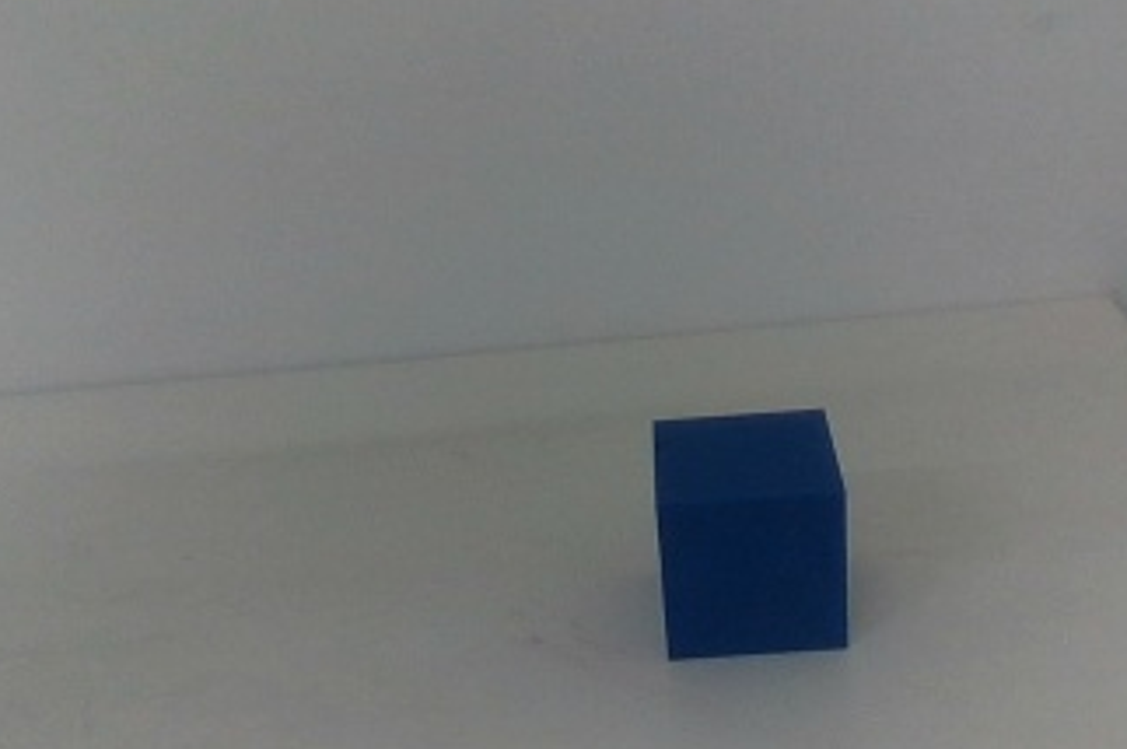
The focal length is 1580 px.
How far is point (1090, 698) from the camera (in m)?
0.422
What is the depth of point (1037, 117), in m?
0.637
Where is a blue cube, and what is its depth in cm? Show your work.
Pixel: (747, 537)
Endpoints: (746, 413), (761, 651)
Apparent size = sqrt((761 - 746)^2 + (651 - 413)^2) = 238 px
Real size ≈ 7.1 cm
Distance from the camera = focal length * real size / apparent size = 1580 * 7.1 / 238 = 47.1 cm
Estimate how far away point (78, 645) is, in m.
0.485
